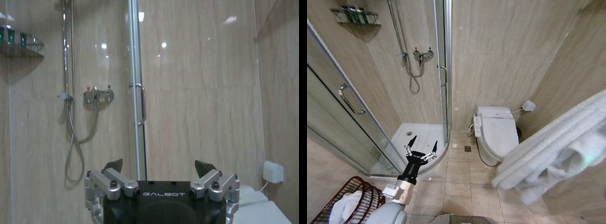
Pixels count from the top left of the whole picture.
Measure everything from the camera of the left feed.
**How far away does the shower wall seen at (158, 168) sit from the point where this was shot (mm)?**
1130 millimeters from the camera.

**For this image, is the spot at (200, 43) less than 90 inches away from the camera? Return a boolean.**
True

